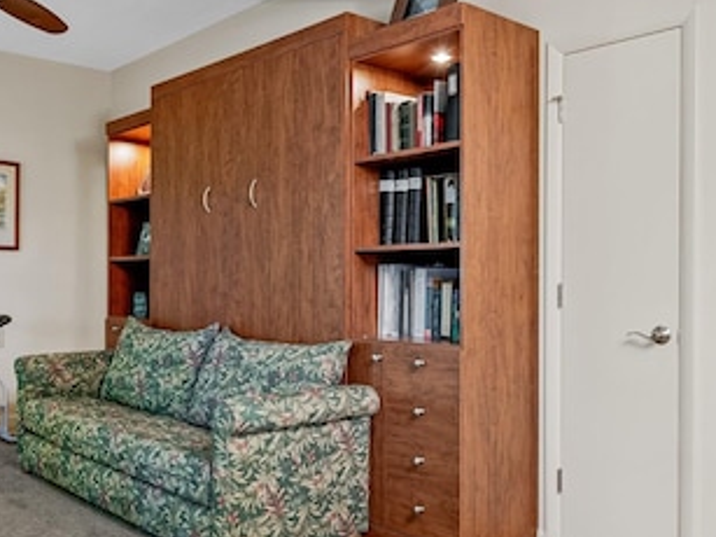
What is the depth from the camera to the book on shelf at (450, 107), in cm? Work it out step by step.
Edge pixels: (451, 65), (452, 141)
Actual size parallel to the image plane ≈ 29.7 cm
Apparent size = sqrt((452 - 451)^2 + (141 - 65)^2) = 76 px
Focal length ≈ 760 px
Depth = focal length * actual size / apparent size = 760 * 29.7 / 76 = 297.0 cm
